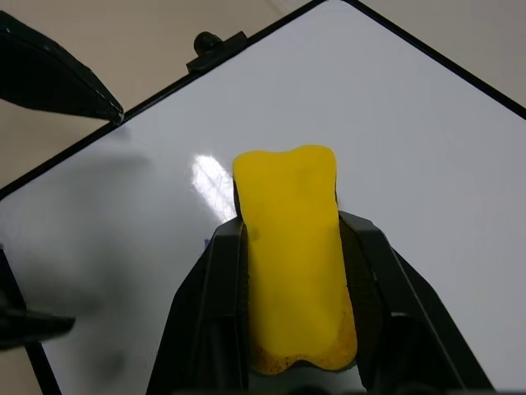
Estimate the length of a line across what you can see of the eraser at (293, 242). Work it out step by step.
Real size ≈ 6.2 cm
Opposite edges: (284, 152), (305, 360)
Size in pixels = sqrt((305 - 284)^2 + (360 - 152)^2) = 209 px
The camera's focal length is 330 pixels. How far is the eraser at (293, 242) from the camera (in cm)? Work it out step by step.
Depth = focal length * real size / size in pixels = 330 * 6.2 / 209 = 9.8 cm
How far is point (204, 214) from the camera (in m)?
0.122
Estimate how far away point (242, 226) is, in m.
0.092
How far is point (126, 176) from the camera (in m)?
0.129
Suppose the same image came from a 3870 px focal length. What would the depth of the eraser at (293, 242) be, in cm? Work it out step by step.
Depth = focal length * real size / size in pixels = 3870 * 6.2 / 209 = 114.8 cm
